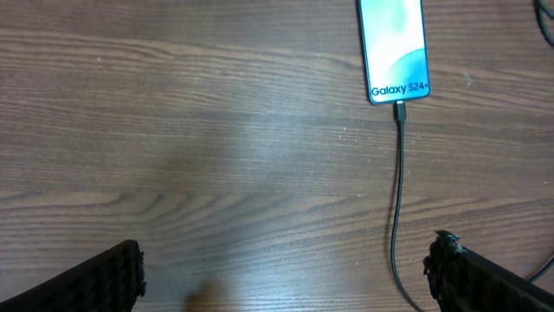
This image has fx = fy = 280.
**Question:** Is the connector located at column 398, row 109 leftward or rightward of the gripper?
**Answer:** Right

**Question:** how far ahead along the gripper direction is the connector located at column 398, row 109
A rough figure will do.
**Answer:** 10 inches

